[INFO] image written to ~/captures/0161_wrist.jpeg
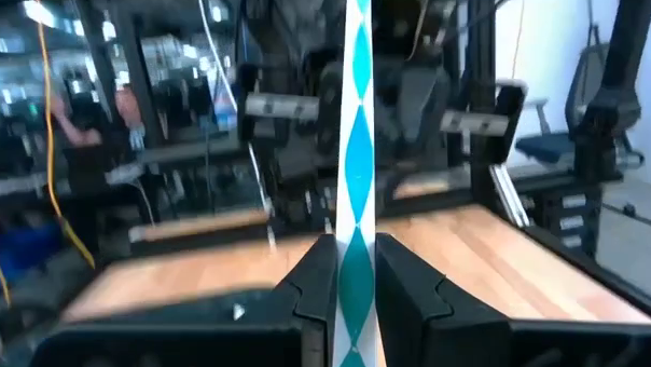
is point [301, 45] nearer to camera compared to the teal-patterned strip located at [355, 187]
No.
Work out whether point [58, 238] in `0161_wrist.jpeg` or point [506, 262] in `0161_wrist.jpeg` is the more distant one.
Looks like point [58, 238] in `0161_wrist.jpeg`.
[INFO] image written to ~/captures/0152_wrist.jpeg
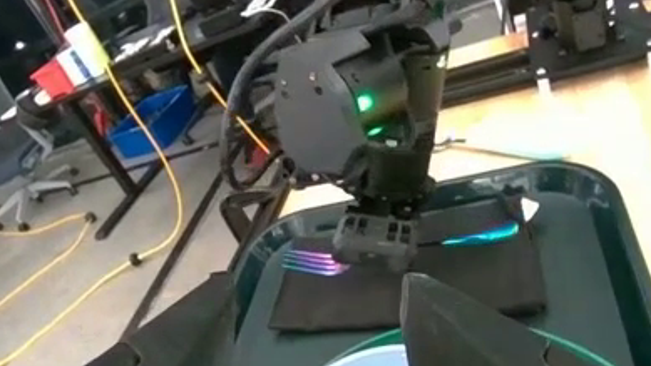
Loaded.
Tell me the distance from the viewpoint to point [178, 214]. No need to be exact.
It's 9 feet away.
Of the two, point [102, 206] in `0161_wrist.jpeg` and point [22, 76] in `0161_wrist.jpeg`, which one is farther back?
Looks like point [22, 76] in `0161_wrist.jpeg`.
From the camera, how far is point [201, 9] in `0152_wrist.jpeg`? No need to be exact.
Estimated at 7 feet.
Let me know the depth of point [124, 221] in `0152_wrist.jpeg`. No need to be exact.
Roughly 10 feet from the viewpoint.
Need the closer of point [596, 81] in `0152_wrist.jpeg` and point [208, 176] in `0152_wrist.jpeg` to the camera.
Point [596, 81] in `0152_wrist.jpeg` is nearer the lens.
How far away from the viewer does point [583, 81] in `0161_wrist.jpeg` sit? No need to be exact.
It's 8 feet away.
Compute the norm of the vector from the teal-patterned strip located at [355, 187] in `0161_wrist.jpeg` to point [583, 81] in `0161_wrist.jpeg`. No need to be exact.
approx 10 feet
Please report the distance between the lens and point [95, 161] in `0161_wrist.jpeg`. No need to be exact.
About 6 feet.
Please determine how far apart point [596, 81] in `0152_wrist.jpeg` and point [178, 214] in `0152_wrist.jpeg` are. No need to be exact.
Around 8 feet, point to point.
